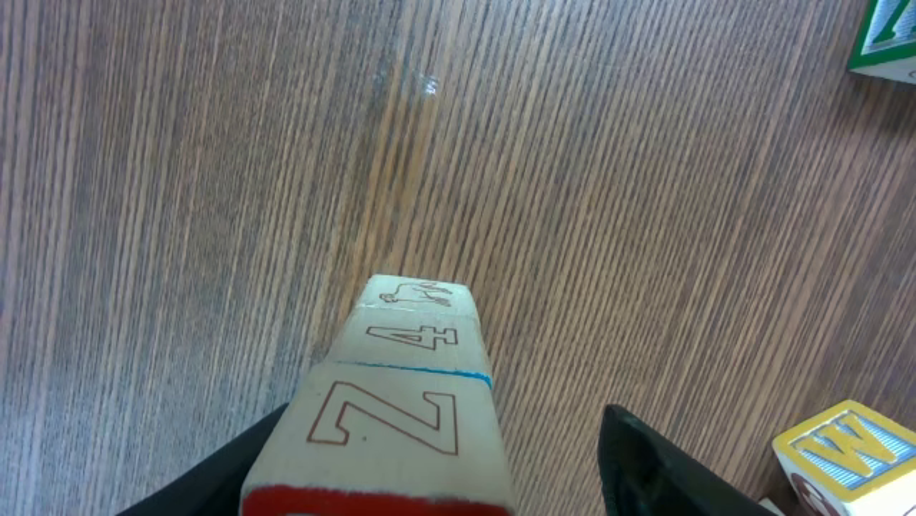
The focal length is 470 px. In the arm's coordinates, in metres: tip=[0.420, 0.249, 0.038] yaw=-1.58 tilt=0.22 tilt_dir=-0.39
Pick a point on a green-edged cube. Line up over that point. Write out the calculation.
Green-edged cube: pixel (882, 58)
Going straight down, the gripper lands at: (440, 336)
Offset right in the image ≈ 0.115 m
Offset up in the image ≈ 0.080 m
Image right, in the arm's axes = (cos(yaw), sin(yaw)) = (cos(-1.58), sin(-1.58)) = (-0.009, -1.000)
Image up, in the arm's axes = (-sin(yaw), cos(yaw)) = (1.000, -0.009)
Move = offset right × image right + offset up × image up = 0.115 × (-0.009, -1.000) + 0.080 × (1.000, -0.009) = (0.079, -0.116) m
Target = tip + move = (0.420, 0.249) + (0.079, -0.116) = (0.499, 0.133) m
Distance to move = √(0.079² + (-0.116)²) = 0.140 m
Already lined up (within 0.02 m)? 0.140 ≥ 0.02, so no
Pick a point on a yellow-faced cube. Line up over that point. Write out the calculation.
Yellow-faced cube: pixel (845, 452)
Going straight down, the gripper lands at: (440, 336)
Offset right in the image ≈ 0.119 m
Offset up in the image ≈ -0.031 m
Image right, in the arm's axes = (cos(yaw), sin(yaw)) = (cos(-1.58), sin(-1.58)) = (-0.009, -1.000)
Image up, in the arm's axes = (-sin(yaw), cos(yaw)) = (1.000, -0.009)
Move = offset right × image right + offset up × image up = 0.119 × (-0.009, -1.000) + (-0.031) × (1.000, -0.009) = (-0.032, -0.119) m
Target = tip + move = (0.420, 0.249) + (-0.032, -0.119) = (0.388, 0.130) m
Distance to move = √((-0.032)² + (-0.119)²) = 0.123 m
Already lined up (within 0.02 m)? 0.123 ≥ 0.02, so no
